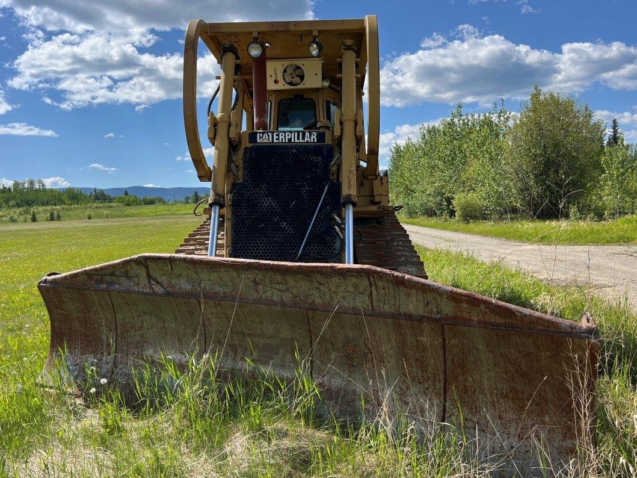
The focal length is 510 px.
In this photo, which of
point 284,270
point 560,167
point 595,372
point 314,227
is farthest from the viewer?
point 560,167

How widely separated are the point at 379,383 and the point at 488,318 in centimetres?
79

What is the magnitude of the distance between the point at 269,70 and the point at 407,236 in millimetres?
2559

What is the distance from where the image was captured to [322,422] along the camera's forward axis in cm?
299

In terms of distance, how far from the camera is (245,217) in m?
4.96

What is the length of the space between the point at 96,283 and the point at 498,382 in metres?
2.59

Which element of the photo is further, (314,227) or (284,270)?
(314,227)

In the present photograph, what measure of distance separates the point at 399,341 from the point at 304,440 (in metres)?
0.75

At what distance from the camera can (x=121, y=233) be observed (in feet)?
116

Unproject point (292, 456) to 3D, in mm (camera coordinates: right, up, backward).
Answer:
(-135, -1117, -2638)

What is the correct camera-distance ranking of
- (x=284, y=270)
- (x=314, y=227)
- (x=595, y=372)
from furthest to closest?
(x=314, y=227) → (x=284, y=270) → (x=595, y=372)

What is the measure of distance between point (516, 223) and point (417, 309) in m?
21.7

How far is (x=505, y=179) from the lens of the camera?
28650 mm

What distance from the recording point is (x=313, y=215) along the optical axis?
493 cm

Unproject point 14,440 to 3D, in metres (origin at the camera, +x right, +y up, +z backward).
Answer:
(-1.75, -1.15, -2.86)

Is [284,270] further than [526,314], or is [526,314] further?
[284,270]

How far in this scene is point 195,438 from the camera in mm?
2787

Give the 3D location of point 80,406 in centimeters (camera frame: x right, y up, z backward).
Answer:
(-160, -112, -338)

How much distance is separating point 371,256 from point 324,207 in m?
1.28

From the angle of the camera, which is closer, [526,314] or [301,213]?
[526,314]

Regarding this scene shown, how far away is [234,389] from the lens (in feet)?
10.8

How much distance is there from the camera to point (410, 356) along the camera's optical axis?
2.80 m

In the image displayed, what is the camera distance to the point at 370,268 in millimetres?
2640
